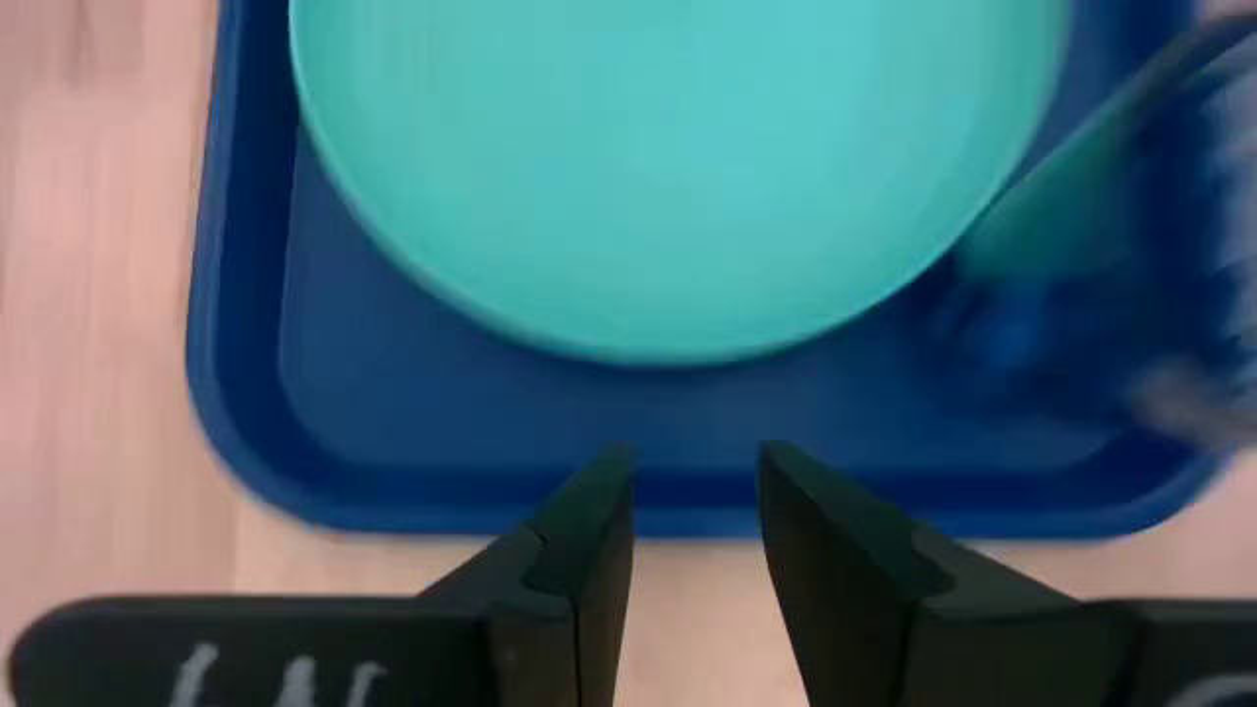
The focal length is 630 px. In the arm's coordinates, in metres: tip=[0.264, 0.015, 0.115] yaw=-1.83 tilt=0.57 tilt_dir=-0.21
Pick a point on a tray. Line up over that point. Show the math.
Tray: pixel (399, 425)
Where the gripper would land: (670, 475)
Gap right in the image ~ -0.100 m
Gap up in the image ~ 0.018 m
Image right, in the arm's axes = (cos(yaw), sin(yaw)) = (cos(-1.83), sin(-1.83)) = (-0.256, -0.967)
Image up, in the arm's axes = (-sin(yaw), cos(yaw)) = (0.967, -0.256)
Move = gap right * image right + gap up * image up = -0.100 * (-0.256, -0.967) + 0.018 * (0.967, -0.256) = (0.043, 0.092) m
Target = tip + move = (0.264, 0.015) + (0.043, 0.092) = (0.307, 0.107) m
Distance to move = sqrt(0.043**2 + 0.092**2) = 0.102 m
Lined up to begin with (within 0.02 m)? 0.102 >= 0.02, so no
